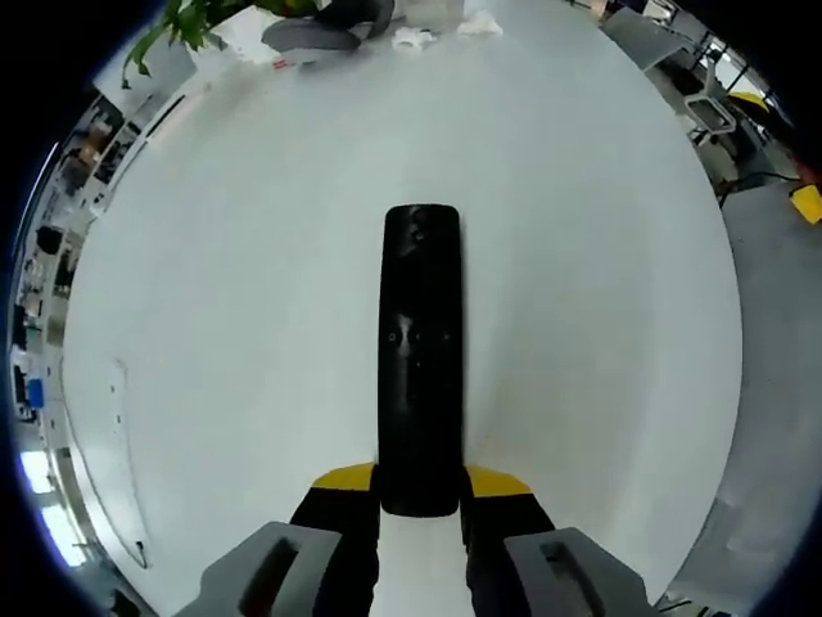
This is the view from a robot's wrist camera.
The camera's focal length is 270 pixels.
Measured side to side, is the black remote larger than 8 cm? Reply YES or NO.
NO

